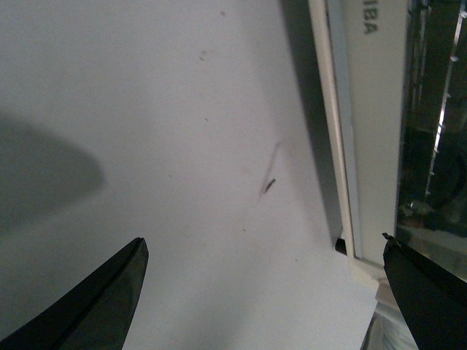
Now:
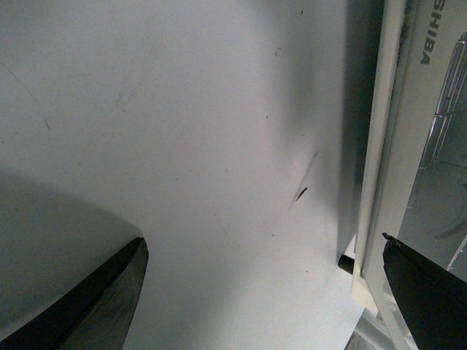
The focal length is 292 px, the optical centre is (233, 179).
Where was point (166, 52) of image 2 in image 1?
[73, 78]
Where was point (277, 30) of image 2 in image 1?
[198, 35]
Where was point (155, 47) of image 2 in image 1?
[59, 75]
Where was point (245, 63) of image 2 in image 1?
[167, 72]
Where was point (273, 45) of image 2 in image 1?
[197, 50]
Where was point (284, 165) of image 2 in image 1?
[241, 161]
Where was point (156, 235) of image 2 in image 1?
[104, 246]
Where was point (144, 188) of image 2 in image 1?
[80, 205]
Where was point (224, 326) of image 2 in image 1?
[207, 323]
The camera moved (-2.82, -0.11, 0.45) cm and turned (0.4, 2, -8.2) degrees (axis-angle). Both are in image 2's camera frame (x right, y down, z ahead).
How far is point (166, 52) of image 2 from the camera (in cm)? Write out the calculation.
In image 1: (73, 78)
Lens distortion: small
Without the rotation = (73, 78) rotated by (-0.4, -2, 8.2) degrees = (76, 56)
Disparity in x = 76 − 166 = -90 px
Pixels from centre = 76 − 233 = -157 px
Depth = (focal length × move right − pixels from centre × move ahead) ÷ disparity = (292 × (-2.82) − (-157) × 0.45) ÷ (-90) = (-823.44 − (-70.65)) ÷ (-90) = -752.79 ÷ (-90) = 8.4 cm
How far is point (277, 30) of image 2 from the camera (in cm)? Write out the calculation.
In image 1: (198, 35)
Lens distortion: small
Without the rotation = (198, 35) rotated by (-0.4, -2, 8.2) degrees = (209, 33)
Disparity in x = 209 − 277 = -68 px
Pixels from centre = 209 − 233 = -24 px
Depth = (focal length × move right − pixels from centre × move ahead) ÷ disparity = (292 × (-2.82) − (-24) × 0.45) ÷ (-68) = (-823.44 − (-10.8)) ÷ (-68) = -812.64 ÷ (-68) = 12.0 cm
